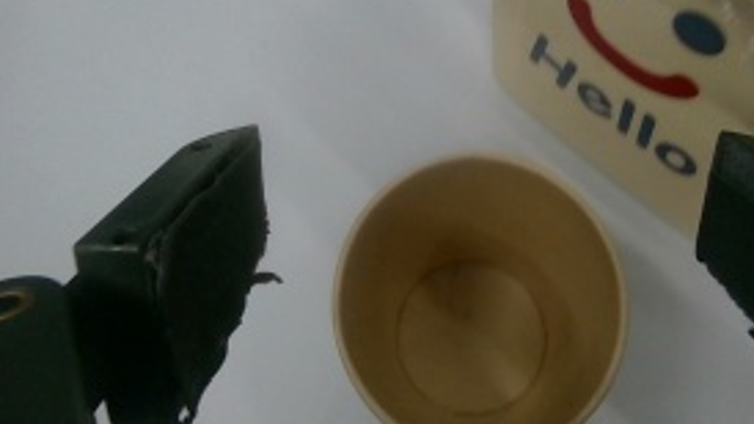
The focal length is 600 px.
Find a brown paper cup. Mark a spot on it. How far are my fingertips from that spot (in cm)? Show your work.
Where the fingertips would meet: pixel (469, 183), depth ≈ 11.2 cm
Brown paper cup: pixel (482, 293), depth ≈ 22.2 cm
Forward = object depth - fingertip depth = 22.2 - 11.2 = 11.0 cm
Right of the fingertips ≈ 1.4 cm
Down from the fingertips ≈ 4.9 cm
Total distance = √(forward² + right² + down²) = √(11.0² + 1.4² + 4.9²) = 12.1 cm
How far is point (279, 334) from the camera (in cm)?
22.2
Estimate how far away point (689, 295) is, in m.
0.22
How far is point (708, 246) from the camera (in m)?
0.09
